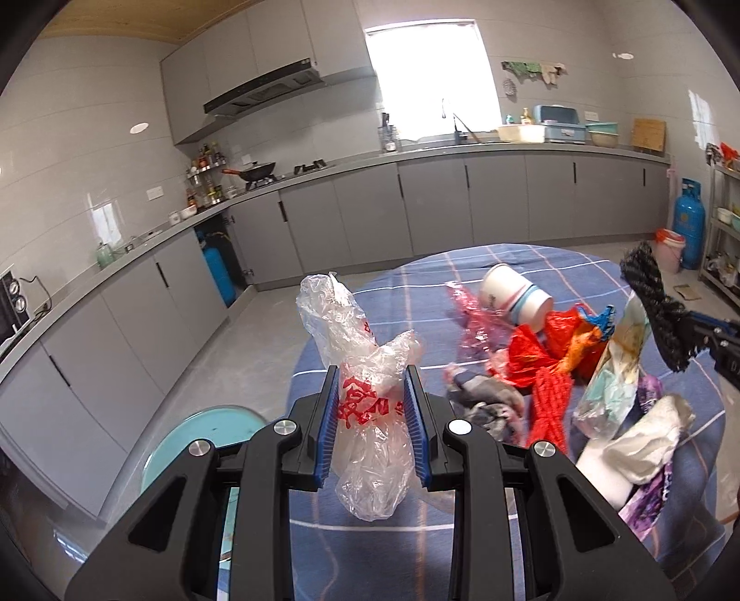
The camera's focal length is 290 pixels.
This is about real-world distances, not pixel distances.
Query: what is distance between the spot at [497, 384] and the spot at [487, 235]
Result: The distance is about 181.4 cm.
Query: Is the spot at [487, 235] more than 100 cm from where the picture was taken? Return a boolean.
Result: true
Query: At what distance from the camera does the spot at [361, 291] appear?
Result: 49.4 cm, roughly.
Query: What's the as-the-crow-flies distance from the spot at [577, 449] to the spot at [361, 291]?
Result: They're about 40.2 cm apart.
Query: What's the camera's distance to the spot at [497, 384]?
Result: The camera is 22.3 cm from the spot at [497, 384].
Query: Range to the spot at [490, 450]?
Result: That's 6.3 cm.
